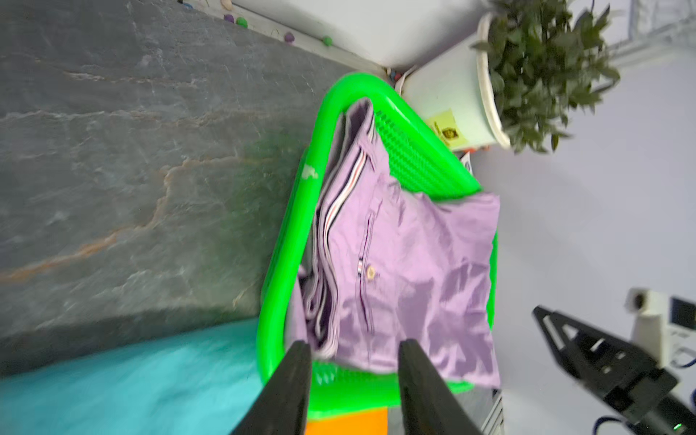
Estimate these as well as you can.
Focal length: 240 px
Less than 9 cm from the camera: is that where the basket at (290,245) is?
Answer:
no
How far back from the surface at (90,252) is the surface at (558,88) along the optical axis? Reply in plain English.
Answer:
The extra depth of the surface at (558,88) over the surface at (90,252) is 10.4 cm.
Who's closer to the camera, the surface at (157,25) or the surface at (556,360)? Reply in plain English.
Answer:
Depth-wise, of the surface at (157,25) and the surface at (556,360), the nearer is the surface at (157,25).
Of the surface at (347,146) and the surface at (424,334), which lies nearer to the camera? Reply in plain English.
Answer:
Weighing the surface at (347,146) against the surface at (424,334) for camera distance, the nearer is the surface at (347,146).
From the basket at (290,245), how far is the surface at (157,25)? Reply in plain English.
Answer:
A straight line from the basket at (290,245) to the surface at (157,25) would be 20.7 cm long.
